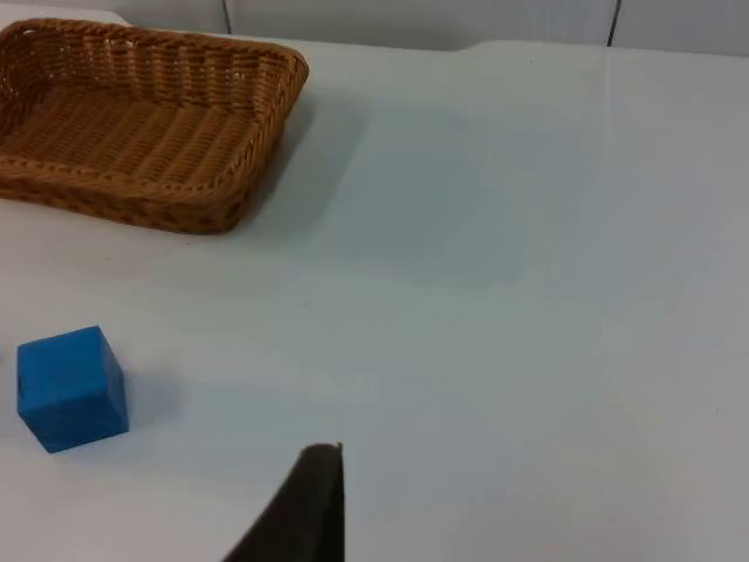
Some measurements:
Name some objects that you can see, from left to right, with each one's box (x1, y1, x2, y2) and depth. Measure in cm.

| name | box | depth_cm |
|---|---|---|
| brown wicker basket | [0, 20, 308, 233] | 62.9 |
| blue cube | [18, 327, 129, 453] | 40.9 |

